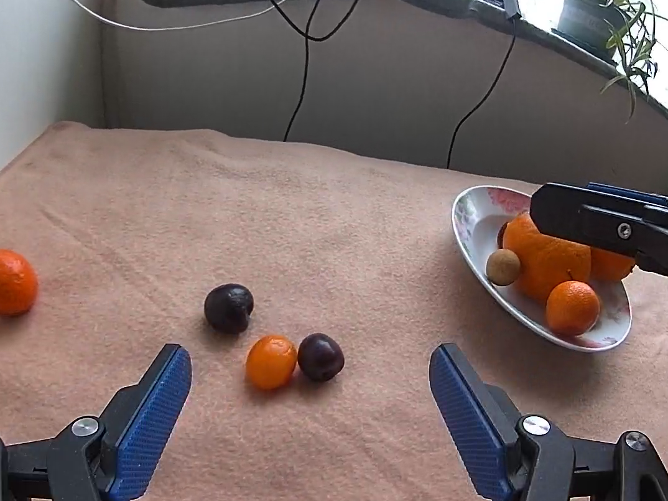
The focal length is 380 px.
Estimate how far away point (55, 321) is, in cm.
17.7
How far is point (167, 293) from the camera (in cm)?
20.8
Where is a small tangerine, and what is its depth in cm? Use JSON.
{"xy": [573, 307], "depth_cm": 19.1}
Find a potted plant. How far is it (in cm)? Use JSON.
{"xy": [598, 8], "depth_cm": 40.7}
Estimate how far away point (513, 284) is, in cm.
24.9
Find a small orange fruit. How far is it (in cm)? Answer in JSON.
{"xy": [270, 363], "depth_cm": 17.3}
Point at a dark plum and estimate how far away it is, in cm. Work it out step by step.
Position in the image: (320, 356)
Edge pixels: (303, 339), (335, 376)
Size in the image = sqrt((335 - 303)**2 + (376 - 339)**2) = 49 px
Physical size ~ 2.4 cm
Distance = focal length * physical size / size in the image = 380 * 2.4 / 49 = 18.6 cm
